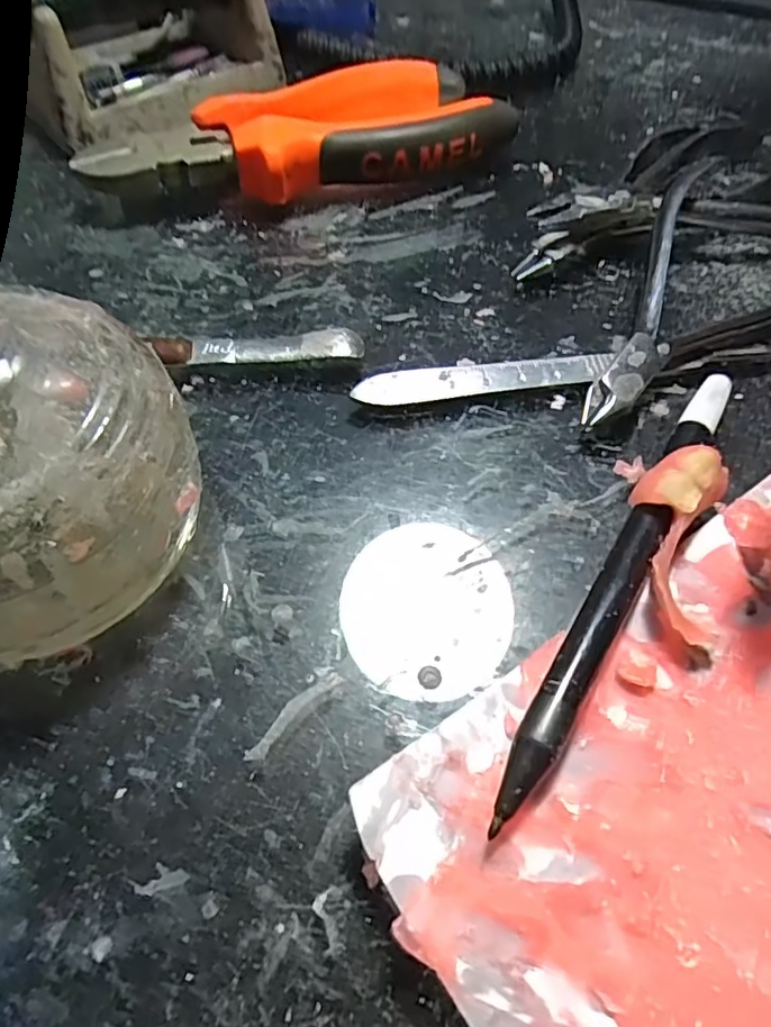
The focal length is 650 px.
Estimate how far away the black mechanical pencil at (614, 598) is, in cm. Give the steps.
Edge pixels: (714, 376), (494, 838)
Physical size across the view ~ 11.7 cm
Size in pixels = sqrt((714 - 494)**2 + (838 - 376)**2) = 512 px
Distance = focal length * physical size / size in pixels = 650 * 11.7 / 512 = 14.9 cm
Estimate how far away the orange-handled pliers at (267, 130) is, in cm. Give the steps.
Edge pixels: (83, 176), (499, 99)
Physical size across the view ~ 15.8 cm
Size in pixels = sqrt((499 - 83)**2 + (176 - 99)**2) = 423 px
Distance = focal length * physical size / size in pixels = 650 * 15.8 / 423 = 24.3 cm
